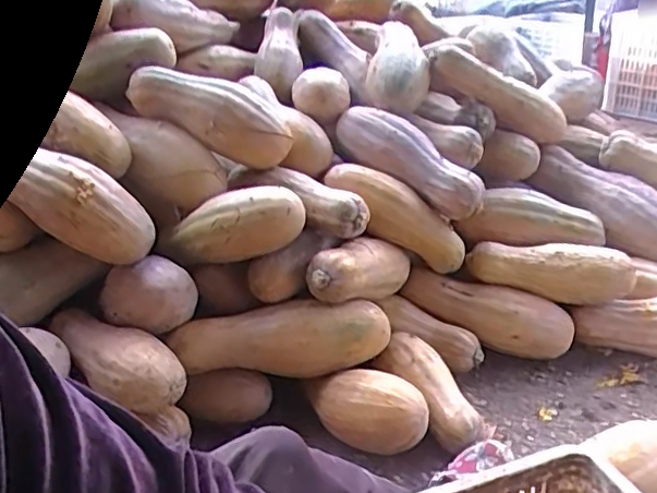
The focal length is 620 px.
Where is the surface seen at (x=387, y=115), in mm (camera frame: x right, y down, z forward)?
(115, -256, 1217)

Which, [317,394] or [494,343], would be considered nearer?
[317,394]

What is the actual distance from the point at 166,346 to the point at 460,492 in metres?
0.55

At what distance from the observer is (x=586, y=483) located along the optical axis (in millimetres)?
746

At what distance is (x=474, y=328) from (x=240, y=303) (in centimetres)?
46.6

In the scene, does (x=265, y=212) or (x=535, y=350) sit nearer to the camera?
(x=265, y=212)

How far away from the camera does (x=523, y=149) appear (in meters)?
1.35

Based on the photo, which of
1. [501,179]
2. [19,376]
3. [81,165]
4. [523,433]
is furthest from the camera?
[501,179]

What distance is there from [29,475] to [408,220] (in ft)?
3.13

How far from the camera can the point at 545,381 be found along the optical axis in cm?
122.4

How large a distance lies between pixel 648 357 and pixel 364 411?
64.0cm

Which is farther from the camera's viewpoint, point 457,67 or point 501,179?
point 501,179

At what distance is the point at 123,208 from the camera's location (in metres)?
1.01

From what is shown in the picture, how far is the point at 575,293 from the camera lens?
1210 millimetres

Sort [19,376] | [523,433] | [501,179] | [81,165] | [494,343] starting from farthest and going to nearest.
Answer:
[501,179] → [494,343] → [523,433] → [81,165] → [19,376]

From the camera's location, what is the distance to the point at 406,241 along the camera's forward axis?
1206 millimetres

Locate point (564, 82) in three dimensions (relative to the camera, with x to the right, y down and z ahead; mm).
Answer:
(597, -414, 1577)

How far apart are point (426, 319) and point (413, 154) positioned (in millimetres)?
333

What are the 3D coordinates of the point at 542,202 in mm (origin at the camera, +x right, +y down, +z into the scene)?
(448, -92, 1310)

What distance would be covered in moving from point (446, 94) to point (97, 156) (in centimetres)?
78.7

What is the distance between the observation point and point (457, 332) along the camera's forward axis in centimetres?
124.1

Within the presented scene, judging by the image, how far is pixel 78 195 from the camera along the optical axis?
0.98 m

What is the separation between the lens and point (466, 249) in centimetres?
126.4
